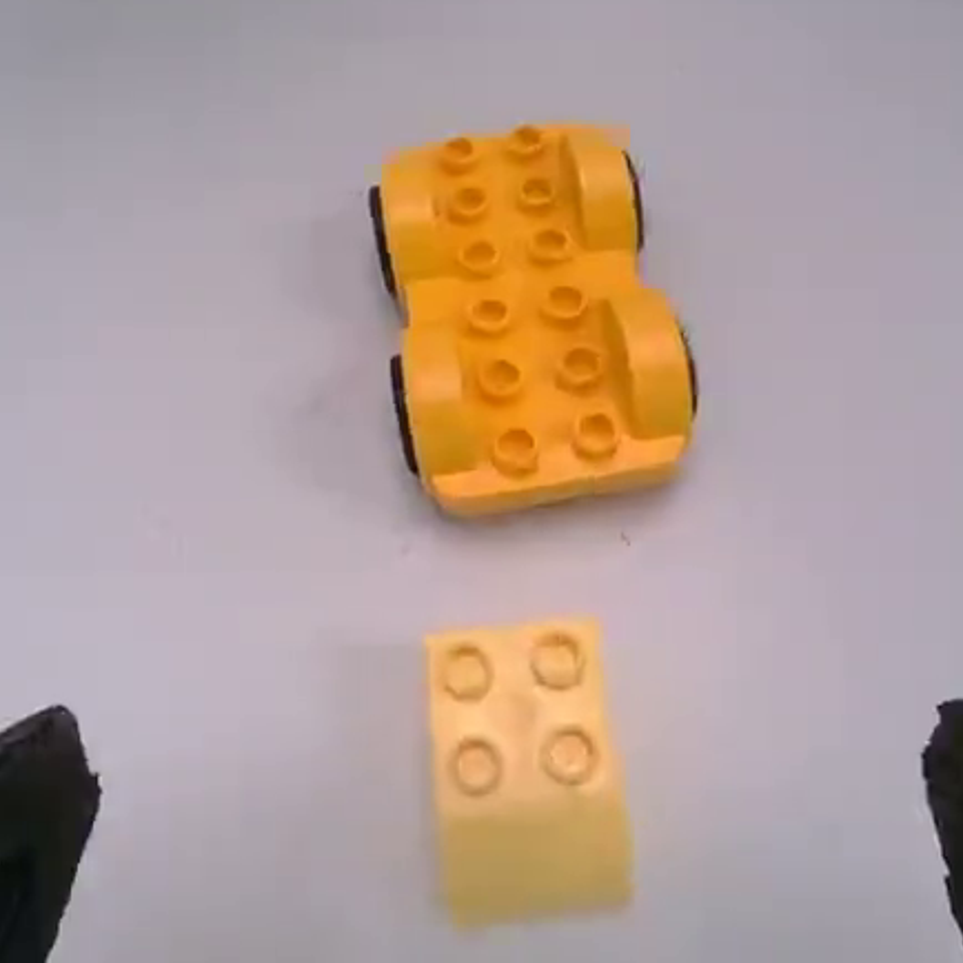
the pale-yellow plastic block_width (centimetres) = 3
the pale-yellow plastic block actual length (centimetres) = 5
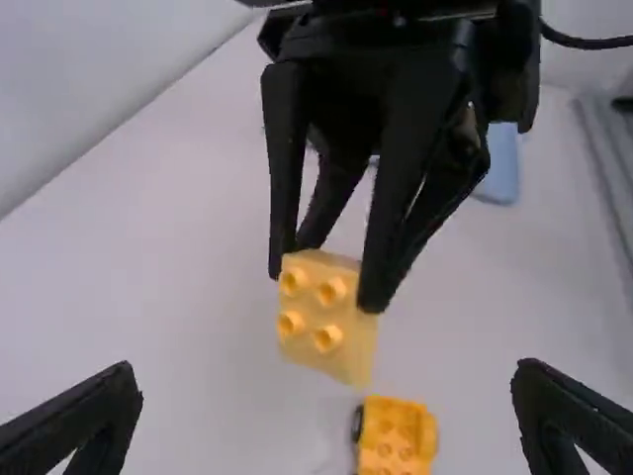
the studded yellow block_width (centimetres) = 4
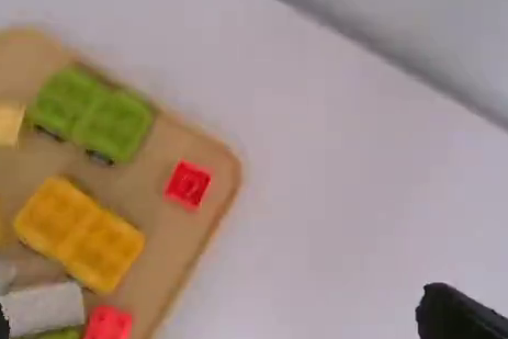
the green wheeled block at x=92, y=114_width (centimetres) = 10
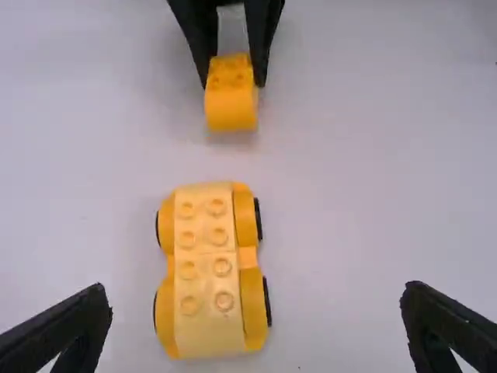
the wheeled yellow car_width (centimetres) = 5
